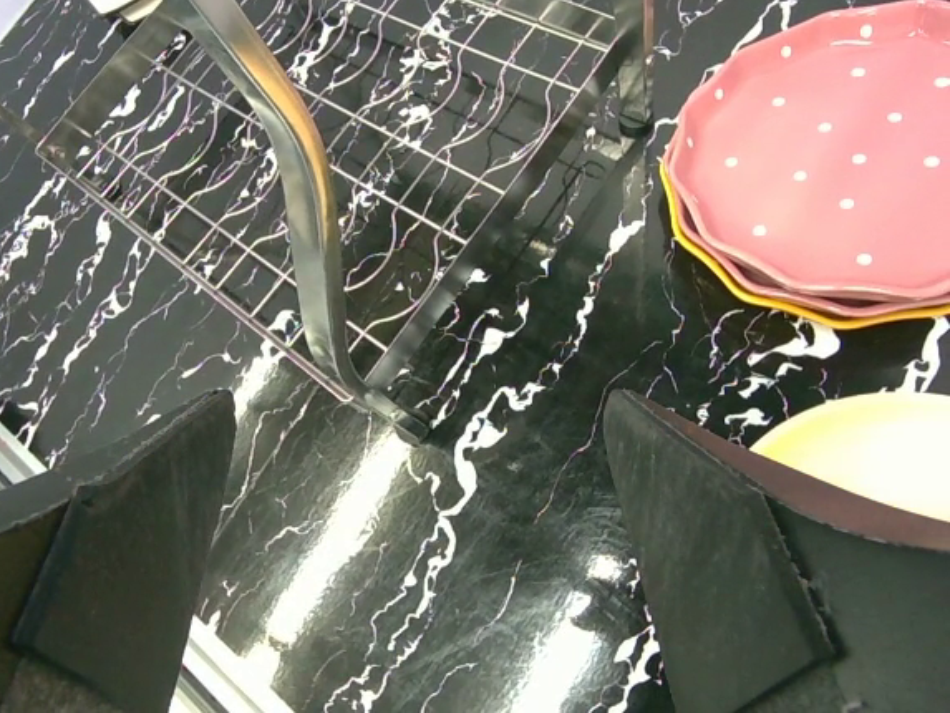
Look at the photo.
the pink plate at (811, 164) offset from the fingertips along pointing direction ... 21 cm.
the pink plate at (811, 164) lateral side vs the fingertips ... Right.
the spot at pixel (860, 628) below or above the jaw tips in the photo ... Below.
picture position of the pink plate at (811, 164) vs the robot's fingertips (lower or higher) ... Higher.
